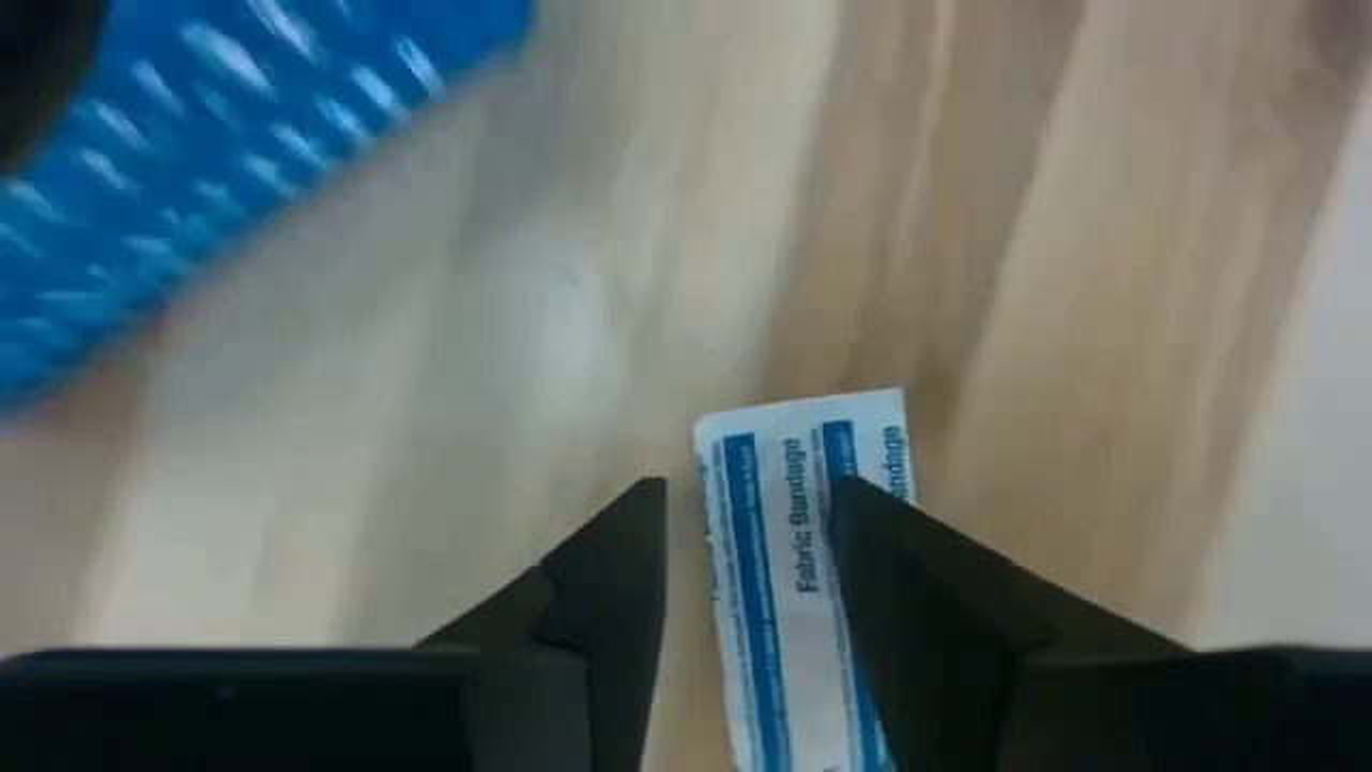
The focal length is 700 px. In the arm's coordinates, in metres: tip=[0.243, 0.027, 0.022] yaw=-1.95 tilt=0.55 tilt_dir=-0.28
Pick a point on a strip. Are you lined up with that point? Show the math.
Strip: at (798, 562)
Where the gripper would land: (754, 513)
Offset right in the picture ≈ 0.007 m
Offset up in the picture ≈ -0.008 m
Picture right, in the arm's axes = (cos(yaw), sin(yaw)) = (cos(-1.95), sin(-1.95)) = (-0.370, -0.929)
Picture up, in the arm's axes = (-sin(yaw), cos(yaw)) = (0.929, -0.370)
Move = offset right · picture right + offset up · picture up = 0.007 · (-0.370, -0.929) + (-0.008) · (0.929, -0.370) = (-0.010, -0.004) m
New position = tip + move = (0.243, 0.027) + (-0.010, -0.004) = (0.233, 0.023) m
Length of the move = √((-0.010)² + (-0.004)²) = 0.011 m
Lined up (within 0.02 m)? 0.011 < 0.02, so yes
